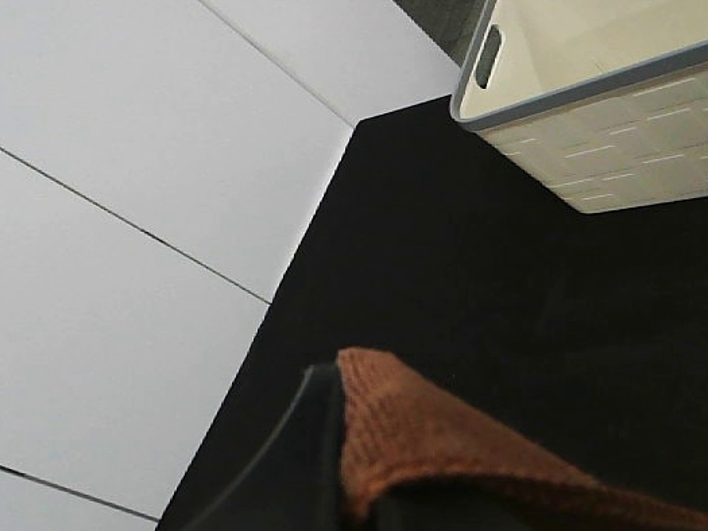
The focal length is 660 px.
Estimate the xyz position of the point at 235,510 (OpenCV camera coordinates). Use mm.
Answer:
(-13, 26, 74)

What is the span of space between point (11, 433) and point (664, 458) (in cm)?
87.9

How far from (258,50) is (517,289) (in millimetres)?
732

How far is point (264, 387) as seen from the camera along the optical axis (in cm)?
110.8

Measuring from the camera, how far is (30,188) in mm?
1016

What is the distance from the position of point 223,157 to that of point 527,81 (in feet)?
1.93

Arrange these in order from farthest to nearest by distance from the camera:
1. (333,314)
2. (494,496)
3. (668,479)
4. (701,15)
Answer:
(333,314) > (701,15) > (668,479) > (494,496)

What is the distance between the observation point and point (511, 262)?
81.4 cm

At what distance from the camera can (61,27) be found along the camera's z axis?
1038 mm

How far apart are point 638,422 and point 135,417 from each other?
79.5 cm

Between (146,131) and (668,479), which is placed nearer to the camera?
(668,479)

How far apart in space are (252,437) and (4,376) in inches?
14.85

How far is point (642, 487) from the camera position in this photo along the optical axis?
57.6 cm

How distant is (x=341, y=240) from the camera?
1148 millimetres

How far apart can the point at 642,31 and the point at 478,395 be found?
0.47m

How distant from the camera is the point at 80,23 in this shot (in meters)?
1.05

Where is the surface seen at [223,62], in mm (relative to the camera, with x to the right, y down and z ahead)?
(-238, -369, 1197)

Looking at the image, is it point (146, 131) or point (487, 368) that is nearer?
point (487, 368)

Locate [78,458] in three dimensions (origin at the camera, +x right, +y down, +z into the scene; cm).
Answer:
(-42.7, 30.0, 105.1)

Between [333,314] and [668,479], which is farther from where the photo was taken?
[333,314]

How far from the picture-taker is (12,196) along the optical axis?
1001mm

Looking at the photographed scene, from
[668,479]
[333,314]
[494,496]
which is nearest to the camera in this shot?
[494,496]

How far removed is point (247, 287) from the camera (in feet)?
4.01
